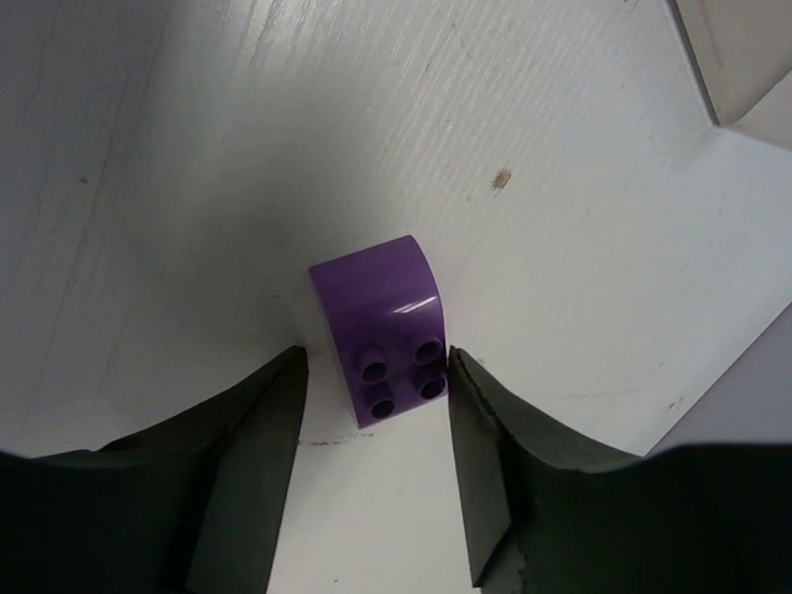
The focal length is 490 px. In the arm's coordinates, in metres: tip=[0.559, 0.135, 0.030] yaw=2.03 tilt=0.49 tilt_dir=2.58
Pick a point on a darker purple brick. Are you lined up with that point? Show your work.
Darker purple brick: pixel (378, 311)
Where the gripper would land: (375, 358)
Error right in the image ≈ -0.001 m
Error up in the image ≈ 0.024 m
Image right, in the arm's axes = (cos(yaw), sin(yaw)) = (cos(2.03), sin(2.03)) = (-0.443, 0.896)
Image up, in the arm's axes = (-sin(yaw), cos(yaw)) = (-0.896, -0.443)
Move = error right · image right + error up · image up = -0.001 · (-0.443, 0.896) + 0.024 · (-0.896, -0.443) = (-0.021, -0.012) m
Target = tip + move = (0.559, 0.135) + (-0.021, -0.012) = (0.538, 0.123) m
Length of the move = √((-0.021)² + (-0.012)²) = 0.024 m
Lined up (within 0.02 m)? 0.024 ≥ 0.02, so no
